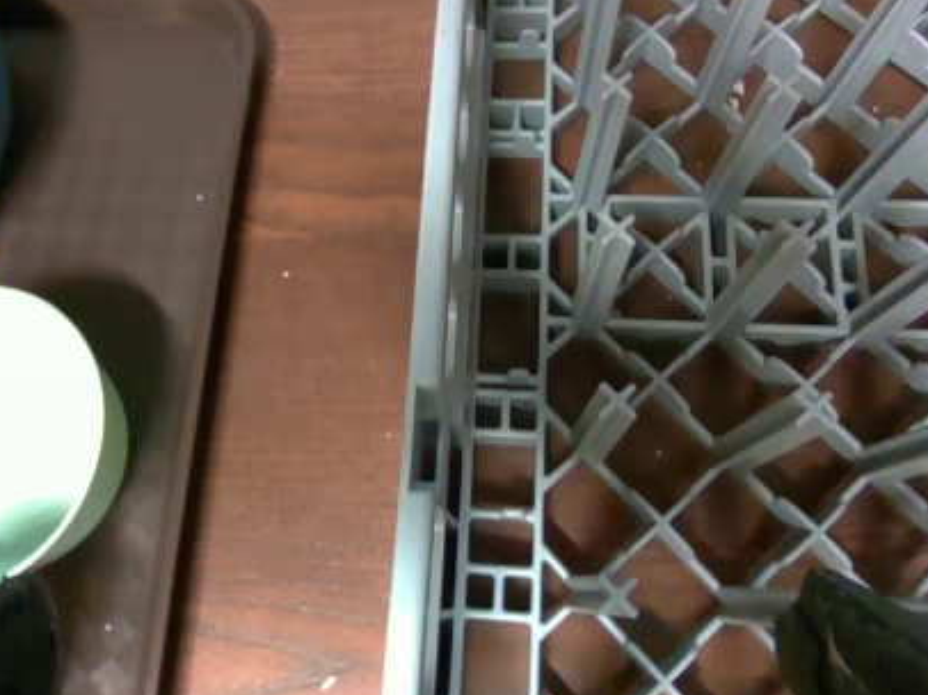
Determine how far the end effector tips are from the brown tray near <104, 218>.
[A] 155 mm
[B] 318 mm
B
